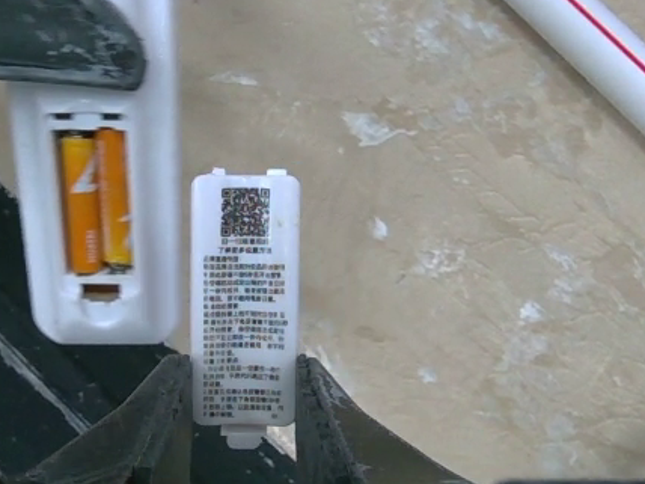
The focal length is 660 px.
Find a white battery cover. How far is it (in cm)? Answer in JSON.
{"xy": [244, 294], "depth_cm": 14.5}
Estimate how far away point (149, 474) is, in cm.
7.9
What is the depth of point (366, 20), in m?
0.310
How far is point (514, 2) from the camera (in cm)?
28.5
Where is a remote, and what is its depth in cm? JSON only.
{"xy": [94, 128], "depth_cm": 18.5}
